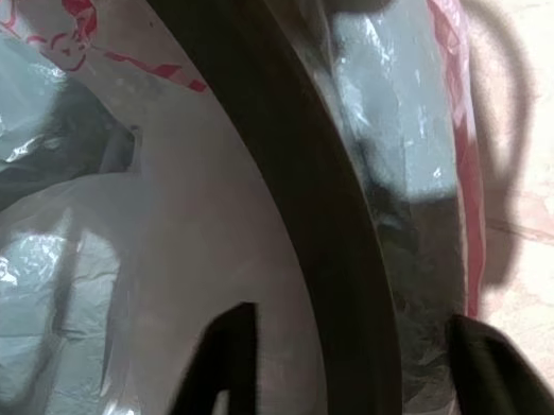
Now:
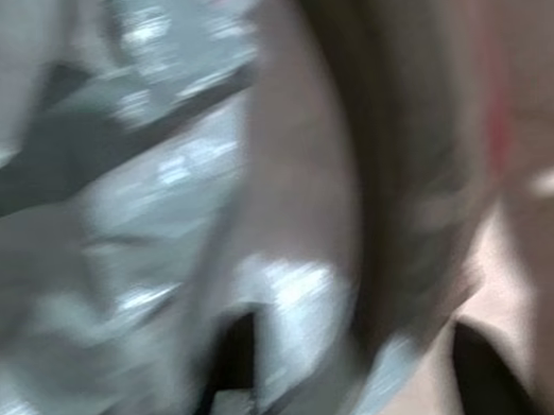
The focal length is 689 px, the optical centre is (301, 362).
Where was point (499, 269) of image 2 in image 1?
hidden
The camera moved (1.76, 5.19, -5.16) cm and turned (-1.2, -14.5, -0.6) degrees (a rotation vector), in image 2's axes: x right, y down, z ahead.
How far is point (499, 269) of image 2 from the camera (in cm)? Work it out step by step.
Same point in image 1: hidden, so can't triangulate
Estimated depth ≈ 48.9 cm
